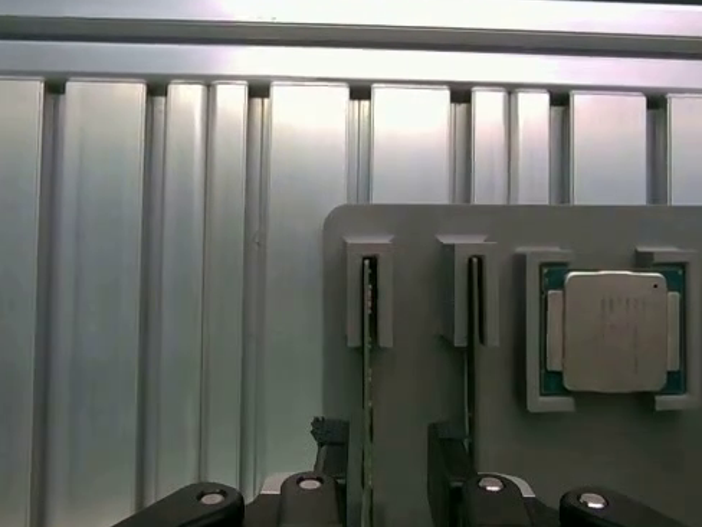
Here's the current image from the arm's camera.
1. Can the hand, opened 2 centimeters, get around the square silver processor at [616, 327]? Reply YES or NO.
NO
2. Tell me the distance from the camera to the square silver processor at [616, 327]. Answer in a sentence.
The z-distance from the camera to the square silver processor at [616, 327] is 20.2 centimeters.
